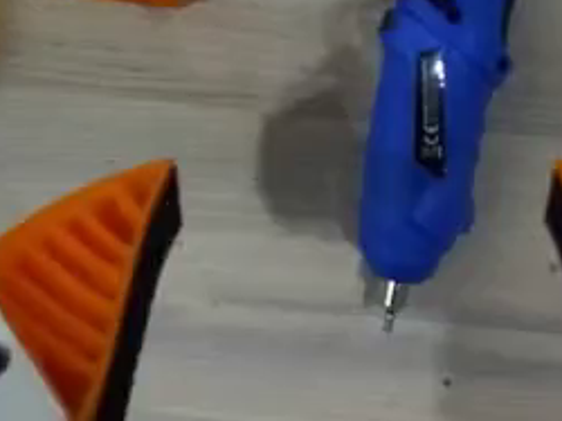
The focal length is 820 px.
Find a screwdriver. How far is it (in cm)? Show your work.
Location: (448, 30)
Opposite edges: (380, 45), (509, 64)
Apparent size = √((509 - 380)² + (64 - 45)²) = 130 px
True size ≈ 5.4 cm
Depth = focal length × true size / apparent size = 820 × 5.4 / 130 = 34.1 cm
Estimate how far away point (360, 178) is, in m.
0.37
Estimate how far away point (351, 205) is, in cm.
37.6
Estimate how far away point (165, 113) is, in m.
0.37
